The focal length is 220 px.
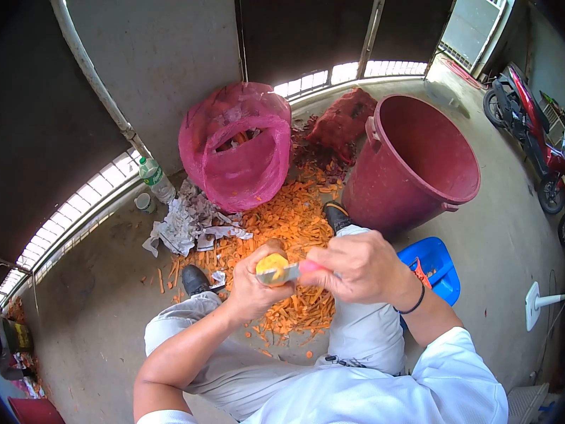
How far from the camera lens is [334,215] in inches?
35.91

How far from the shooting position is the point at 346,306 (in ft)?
1.35

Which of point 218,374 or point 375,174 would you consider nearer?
point 218,374

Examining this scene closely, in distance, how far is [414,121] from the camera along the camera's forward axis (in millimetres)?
760

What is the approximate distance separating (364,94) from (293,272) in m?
1.36

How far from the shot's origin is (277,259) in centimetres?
27.0

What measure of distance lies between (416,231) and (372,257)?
3.178 feet

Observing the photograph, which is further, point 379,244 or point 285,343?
point 285,343

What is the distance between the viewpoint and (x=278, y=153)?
0.69 m

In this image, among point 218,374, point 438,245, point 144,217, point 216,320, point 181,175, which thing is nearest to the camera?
point 216,320

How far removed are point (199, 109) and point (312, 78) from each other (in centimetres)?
83.5

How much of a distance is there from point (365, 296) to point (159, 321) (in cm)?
38.9

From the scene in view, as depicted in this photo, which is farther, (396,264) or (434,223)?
(434,223)

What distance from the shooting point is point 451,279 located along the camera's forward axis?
55.4 cm

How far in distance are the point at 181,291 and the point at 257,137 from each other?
27.90 inches

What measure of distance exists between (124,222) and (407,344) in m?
1.31

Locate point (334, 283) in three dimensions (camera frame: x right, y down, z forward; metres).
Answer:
(0.064, 0.088, 0.251)

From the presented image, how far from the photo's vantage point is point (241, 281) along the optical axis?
281 mm

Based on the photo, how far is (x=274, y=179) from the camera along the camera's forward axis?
2.515ft

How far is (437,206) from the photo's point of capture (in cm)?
52.2

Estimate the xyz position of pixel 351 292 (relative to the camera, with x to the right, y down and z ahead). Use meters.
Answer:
(0.083, 0.096, 0.238)

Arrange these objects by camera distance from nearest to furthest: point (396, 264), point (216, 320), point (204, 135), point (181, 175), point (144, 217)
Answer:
point (396, 264), point (216, 320), point (204, 135), point (144, 217), point (181, 175)

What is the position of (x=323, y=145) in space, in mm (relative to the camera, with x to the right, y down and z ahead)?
(219, -356, 1113)
